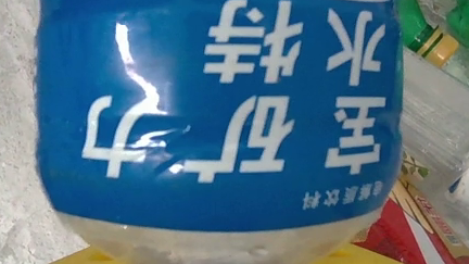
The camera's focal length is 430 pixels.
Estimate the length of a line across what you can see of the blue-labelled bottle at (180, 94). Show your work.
Physical span ≈ 6.1 cm
Edges: (37, 94), (401, 94)
Apparent span = 401 - 37 = 364 px
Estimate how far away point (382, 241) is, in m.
0.209
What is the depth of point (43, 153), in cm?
6.8
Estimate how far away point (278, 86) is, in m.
0.059
